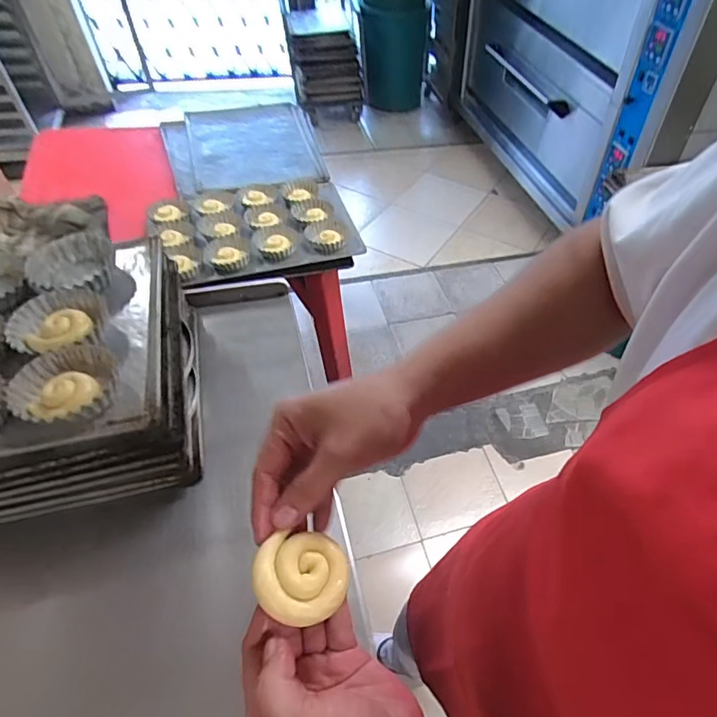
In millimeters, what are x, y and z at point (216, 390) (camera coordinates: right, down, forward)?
(-195, 51, 735)

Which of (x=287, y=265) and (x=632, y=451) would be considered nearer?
(x=632, y=451)

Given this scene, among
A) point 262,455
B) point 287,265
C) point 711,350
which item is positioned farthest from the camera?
point 287,265

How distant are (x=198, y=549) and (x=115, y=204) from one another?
5.063 ft

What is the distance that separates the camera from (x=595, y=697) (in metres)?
0.193

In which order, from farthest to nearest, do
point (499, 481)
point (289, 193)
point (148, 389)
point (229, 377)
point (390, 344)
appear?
point (390, 344), point (499, 481), point (289, 193), point (229, 377), point (148, 389)

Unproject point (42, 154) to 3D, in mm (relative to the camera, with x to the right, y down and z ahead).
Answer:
(-911, -583, 1709)

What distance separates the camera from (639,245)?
0.924ft

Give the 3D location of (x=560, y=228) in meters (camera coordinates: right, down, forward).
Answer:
(1.093, -0.686, 2.606)

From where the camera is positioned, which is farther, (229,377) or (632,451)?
(229,377)

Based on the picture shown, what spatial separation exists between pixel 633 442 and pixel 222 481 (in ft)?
1.721

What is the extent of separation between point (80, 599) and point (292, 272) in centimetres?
78.2

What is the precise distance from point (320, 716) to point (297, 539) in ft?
0.338

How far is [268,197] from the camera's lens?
4.452ft

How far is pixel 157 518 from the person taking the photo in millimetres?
611

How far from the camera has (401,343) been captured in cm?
194.6

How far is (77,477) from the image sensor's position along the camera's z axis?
57.1 cm

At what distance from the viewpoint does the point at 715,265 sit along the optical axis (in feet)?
0.734

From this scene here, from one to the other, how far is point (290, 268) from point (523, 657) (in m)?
1.015

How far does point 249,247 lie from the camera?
118.4 cm

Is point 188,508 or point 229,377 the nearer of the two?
point 188,508

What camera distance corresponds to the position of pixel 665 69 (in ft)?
5.380

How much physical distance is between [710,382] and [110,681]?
676 mm
